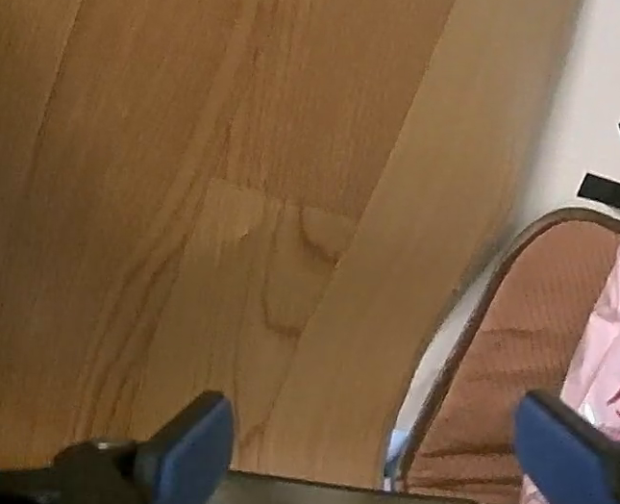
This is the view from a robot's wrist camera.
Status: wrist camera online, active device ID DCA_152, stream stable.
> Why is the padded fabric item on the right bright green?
The padded fabric item on the right is actually brown, not bright green.
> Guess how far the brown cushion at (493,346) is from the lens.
47.3 centimetres
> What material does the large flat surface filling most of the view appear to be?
Wood, or a wood-look finish
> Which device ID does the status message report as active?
The active device ID is DCA_152.
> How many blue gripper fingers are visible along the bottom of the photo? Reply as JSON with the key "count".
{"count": 2}
